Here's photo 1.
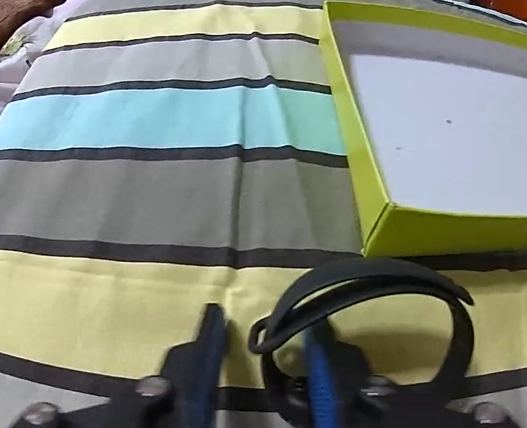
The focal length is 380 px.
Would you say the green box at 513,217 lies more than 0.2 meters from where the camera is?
Nope.
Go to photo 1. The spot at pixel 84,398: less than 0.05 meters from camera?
Nope.
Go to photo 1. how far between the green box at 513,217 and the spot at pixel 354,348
0.075 meters.
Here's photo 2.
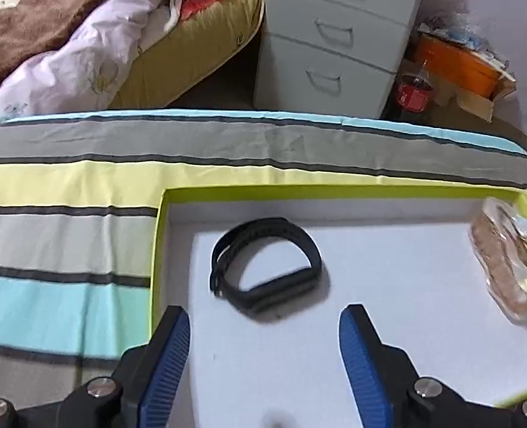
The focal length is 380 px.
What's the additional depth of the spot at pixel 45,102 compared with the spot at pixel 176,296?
0.216 meters.
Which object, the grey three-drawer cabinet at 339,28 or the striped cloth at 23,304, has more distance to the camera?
The grey three-drawer cabinet.
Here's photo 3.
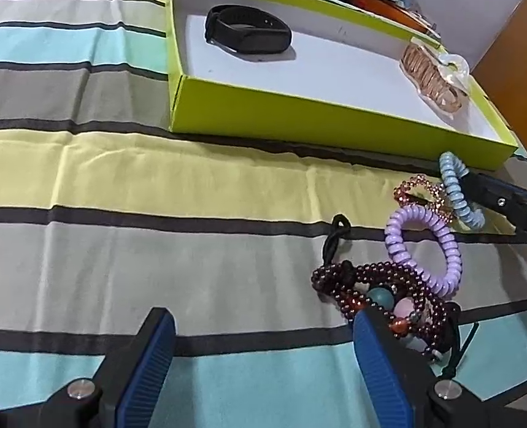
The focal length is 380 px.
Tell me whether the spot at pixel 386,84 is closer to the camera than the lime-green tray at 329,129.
Nope.
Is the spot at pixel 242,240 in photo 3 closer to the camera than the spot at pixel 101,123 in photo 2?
Yep.
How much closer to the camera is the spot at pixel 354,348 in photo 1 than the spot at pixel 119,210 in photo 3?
0.051 meters.
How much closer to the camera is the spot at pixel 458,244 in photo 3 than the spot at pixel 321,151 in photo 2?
0.091 meters.
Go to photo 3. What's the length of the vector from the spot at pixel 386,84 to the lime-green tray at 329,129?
0.134 meters.
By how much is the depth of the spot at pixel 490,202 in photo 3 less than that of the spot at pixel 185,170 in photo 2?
0.061 meters.
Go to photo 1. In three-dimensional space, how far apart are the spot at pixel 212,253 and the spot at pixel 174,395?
0.069 meters.
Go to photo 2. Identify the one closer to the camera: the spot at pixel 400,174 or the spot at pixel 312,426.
The spot at pixel 312,426.
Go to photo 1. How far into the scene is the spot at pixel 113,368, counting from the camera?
0.116 meters.
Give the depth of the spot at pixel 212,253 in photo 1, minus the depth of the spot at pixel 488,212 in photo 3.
-0.105 meters.
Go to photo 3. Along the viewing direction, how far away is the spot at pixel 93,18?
0.223 meters.
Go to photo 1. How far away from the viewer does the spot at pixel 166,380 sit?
0.080 meters.
